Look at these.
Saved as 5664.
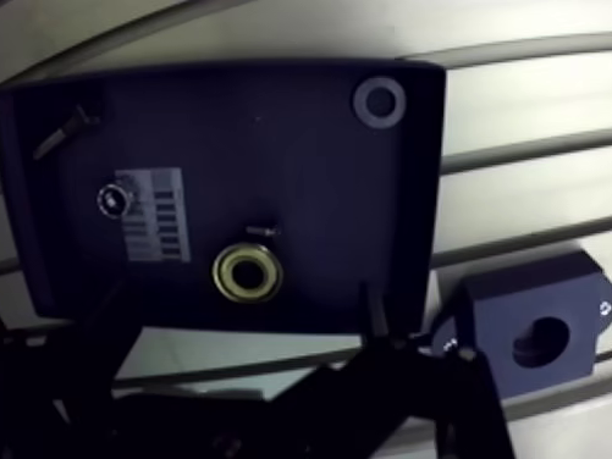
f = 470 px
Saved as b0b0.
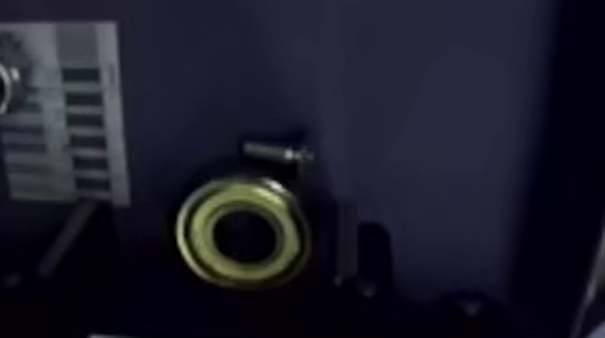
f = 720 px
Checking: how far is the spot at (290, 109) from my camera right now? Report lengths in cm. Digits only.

17.4

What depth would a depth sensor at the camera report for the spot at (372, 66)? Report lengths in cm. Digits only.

16.8

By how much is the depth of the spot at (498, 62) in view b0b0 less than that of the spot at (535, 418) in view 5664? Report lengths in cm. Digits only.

10.6

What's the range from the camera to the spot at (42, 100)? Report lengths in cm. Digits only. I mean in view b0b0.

17.6

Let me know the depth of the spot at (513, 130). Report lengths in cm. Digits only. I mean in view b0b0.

17.3

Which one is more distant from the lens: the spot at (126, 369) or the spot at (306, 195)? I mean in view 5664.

spot at (126, 369)

